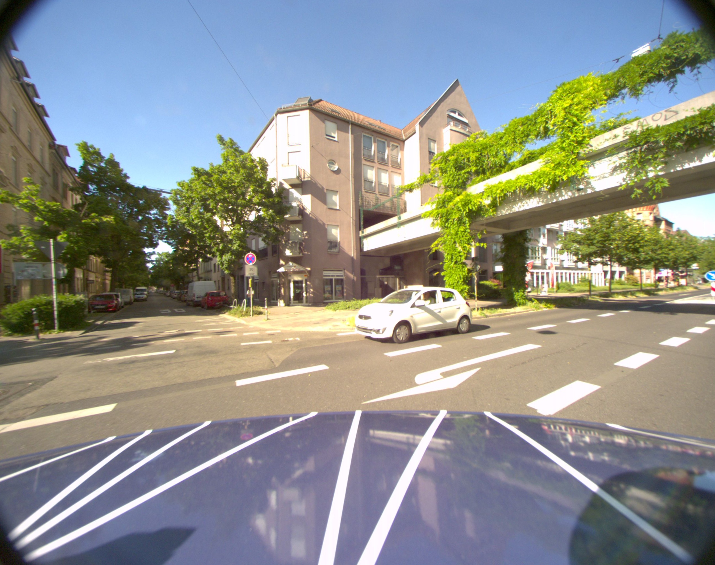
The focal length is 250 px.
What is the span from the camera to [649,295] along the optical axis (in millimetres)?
26857

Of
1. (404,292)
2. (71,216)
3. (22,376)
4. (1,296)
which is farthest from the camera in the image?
(404,292)

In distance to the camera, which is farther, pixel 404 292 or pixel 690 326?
pixel 404 292

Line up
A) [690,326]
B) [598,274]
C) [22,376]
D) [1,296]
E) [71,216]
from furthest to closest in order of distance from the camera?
1. [598,274]
2. [1,296]
3. [71,216]
4. [690,326]
5. [22,376]

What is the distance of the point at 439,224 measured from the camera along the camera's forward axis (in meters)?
13.0

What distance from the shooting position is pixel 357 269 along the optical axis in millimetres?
21148

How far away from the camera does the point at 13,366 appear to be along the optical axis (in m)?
5.63

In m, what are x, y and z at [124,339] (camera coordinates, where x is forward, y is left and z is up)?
(8.64, 8.06, -1.85)

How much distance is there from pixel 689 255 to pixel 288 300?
176 ft

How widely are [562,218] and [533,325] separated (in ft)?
19.7

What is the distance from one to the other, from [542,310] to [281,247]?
18.0 meters

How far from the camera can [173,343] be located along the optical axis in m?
7.69

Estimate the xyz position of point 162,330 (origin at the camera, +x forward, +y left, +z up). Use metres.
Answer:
(10.23, 7.99, -1.85)

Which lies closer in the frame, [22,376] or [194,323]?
[22,376]

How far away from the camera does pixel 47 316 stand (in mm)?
9127

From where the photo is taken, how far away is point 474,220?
1200cm

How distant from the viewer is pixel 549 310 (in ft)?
49.8

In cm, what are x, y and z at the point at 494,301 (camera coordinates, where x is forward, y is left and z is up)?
(2086, -1127, -135)

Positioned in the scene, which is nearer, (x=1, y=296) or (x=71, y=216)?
(x=71, y=216)

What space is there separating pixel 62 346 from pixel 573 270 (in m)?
56.3

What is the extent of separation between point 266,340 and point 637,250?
3078 cm

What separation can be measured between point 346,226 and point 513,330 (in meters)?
14.7

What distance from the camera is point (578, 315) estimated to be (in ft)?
44.0
